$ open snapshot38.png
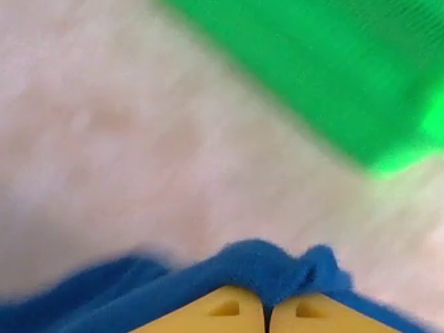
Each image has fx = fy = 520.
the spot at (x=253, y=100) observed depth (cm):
48.6
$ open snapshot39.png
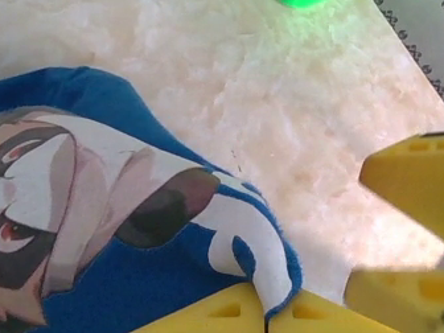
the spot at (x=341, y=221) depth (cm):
49.3
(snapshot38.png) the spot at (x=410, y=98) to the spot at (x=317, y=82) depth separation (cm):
15.8
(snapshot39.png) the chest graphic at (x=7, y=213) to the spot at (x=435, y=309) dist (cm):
11.8
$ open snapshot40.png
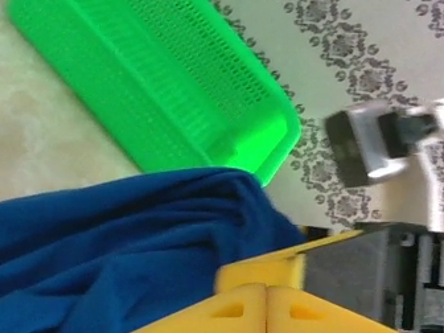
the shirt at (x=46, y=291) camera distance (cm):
26.2
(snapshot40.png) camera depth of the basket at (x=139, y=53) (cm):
70.1
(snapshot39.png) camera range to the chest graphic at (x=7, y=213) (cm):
13.3
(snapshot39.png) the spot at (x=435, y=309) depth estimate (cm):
14.7
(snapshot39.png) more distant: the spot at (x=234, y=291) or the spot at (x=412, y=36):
spot at (x=412, y=36)
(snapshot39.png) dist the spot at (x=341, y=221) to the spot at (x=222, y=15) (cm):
23.0
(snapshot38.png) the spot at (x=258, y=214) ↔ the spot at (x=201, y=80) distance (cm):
14.0
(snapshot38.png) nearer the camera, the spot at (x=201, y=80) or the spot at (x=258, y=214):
spot at (x=258, y=214)
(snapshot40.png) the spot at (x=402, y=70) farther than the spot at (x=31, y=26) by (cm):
8.5
